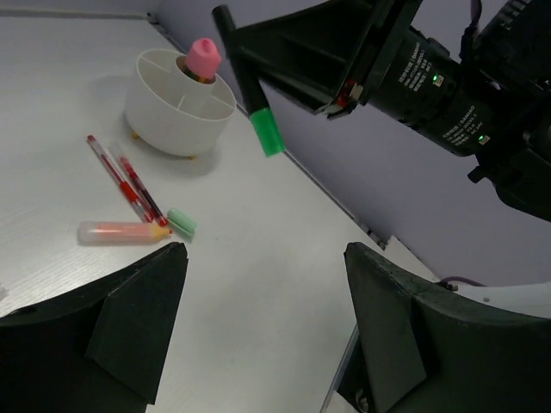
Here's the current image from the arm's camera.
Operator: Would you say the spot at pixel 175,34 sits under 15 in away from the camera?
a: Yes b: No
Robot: b
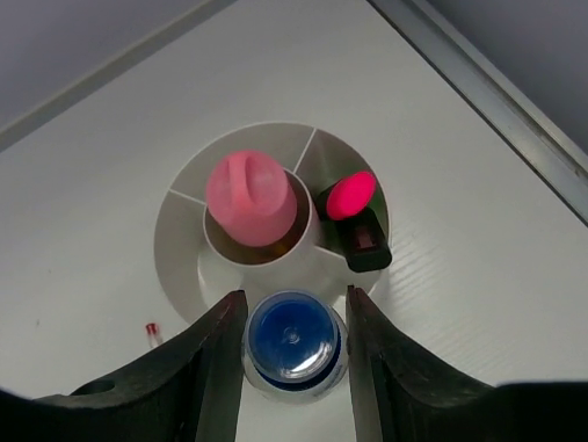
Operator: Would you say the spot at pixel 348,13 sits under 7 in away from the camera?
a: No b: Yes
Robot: a
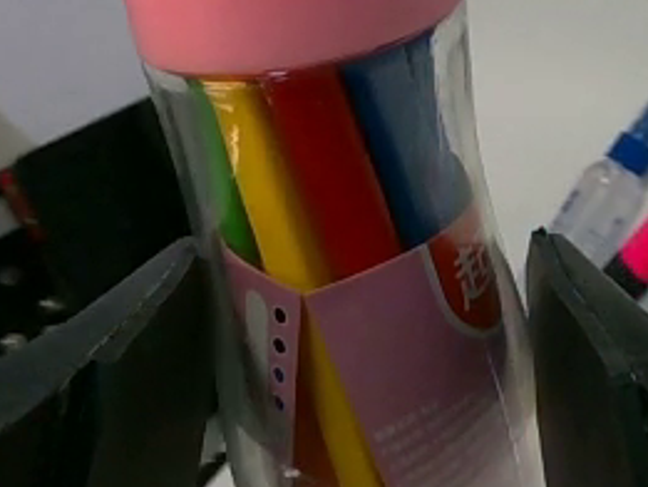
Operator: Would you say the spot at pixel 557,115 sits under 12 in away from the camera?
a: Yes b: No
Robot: b
